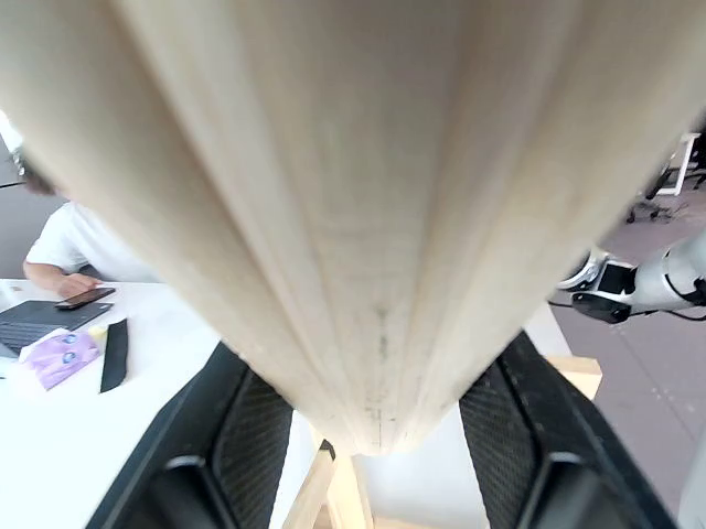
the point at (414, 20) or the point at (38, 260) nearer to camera point at (414, 20)
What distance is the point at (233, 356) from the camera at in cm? 6.7
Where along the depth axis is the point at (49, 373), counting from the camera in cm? 60.4
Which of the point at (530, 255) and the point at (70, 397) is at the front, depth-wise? point at (530, 255)
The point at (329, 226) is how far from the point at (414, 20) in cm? 2.5
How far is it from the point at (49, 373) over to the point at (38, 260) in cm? 65.7
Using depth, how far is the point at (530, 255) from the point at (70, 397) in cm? 79.0
